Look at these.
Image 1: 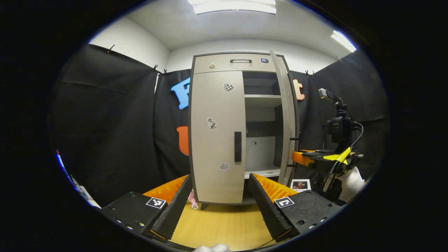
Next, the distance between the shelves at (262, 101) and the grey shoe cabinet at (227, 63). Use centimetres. 29.2
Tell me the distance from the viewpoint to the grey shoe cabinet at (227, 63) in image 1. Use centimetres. 48.2
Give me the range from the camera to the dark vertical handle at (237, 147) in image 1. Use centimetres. 45.7
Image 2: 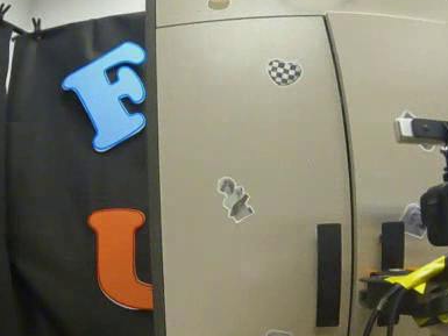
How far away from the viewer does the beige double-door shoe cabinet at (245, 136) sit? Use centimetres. 50.3
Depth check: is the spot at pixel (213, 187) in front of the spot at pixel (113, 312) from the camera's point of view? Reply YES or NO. YES
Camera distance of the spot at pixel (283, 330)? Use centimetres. 46.6
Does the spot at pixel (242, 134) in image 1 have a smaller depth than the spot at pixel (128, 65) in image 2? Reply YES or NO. YES
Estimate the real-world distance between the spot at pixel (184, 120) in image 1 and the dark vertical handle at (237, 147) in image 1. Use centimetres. 66.7
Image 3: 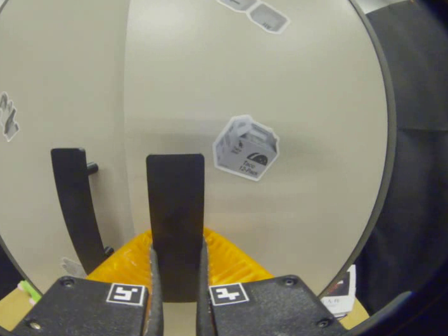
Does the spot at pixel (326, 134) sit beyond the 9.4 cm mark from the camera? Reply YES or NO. YES
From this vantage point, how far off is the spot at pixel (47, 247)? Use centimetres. 14.4
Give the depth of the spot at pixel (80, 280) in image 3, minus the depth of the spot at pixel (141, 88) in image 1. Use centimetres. -69.9
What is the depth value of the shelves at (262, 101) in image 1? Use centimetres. 55.1
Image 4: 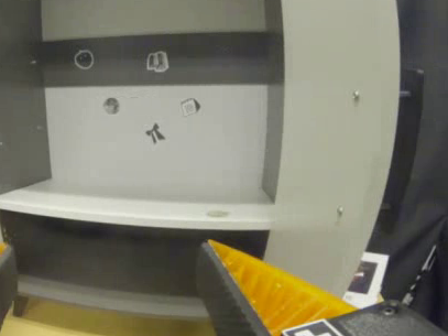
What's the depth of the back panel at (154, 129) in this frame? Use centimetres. 80.8
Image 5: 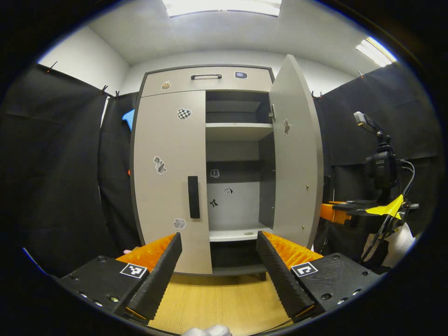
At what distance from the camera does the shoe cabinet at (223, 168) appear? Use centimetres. 72.3
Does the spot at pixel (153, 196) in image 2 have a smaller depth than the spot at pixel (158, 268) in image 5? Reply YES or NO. NO
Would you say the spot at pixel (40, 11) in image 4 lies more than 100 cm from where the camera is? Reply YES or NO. NO
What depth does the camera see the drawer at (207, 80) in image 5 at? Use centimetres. 45.9
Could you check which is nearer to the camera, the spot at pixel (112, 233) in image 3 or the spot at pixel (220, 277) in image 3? spot at pixel (220, 277) in image 3
